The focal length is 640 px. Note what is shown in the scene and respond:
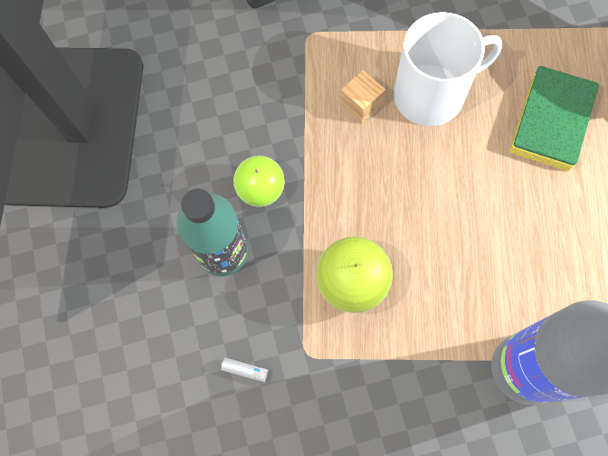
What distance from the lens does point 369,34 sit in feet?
2.750

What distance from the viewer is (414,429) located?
68.7 cm

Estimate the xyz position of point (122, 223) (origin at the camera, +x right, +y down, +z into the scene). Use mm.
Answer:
(-219, -5, 767)

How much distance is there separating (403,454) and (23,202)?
530 mm

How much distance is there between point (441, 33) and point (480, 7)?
5.23 inches

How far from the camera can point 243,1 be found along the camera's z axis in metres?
0.860

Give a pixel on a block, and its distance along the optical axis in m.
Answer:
(362,97), 0.768 m

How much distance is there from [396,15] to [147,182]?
1.286 ft

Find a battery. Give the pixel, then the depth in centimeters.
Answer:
[244,369], 69.6 centimeters

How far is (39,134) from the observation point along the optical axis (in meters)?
0.795

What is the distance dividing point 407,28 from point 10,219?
55.8 centimetres

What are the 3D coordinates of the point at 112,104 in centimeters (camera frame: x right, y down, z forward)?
(-24.3, -15.7, 80.6)

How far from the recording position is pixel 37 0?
2.296 feet

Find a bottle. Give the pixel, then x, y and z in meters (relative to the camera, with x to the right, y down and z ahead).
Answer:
[585, 350], at (0.215, 0.094, 0.493)

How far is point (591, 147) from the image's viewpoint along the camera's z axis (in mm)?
781

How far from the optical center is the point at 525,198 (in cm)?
76.3

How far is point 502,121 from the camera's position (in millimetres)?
795
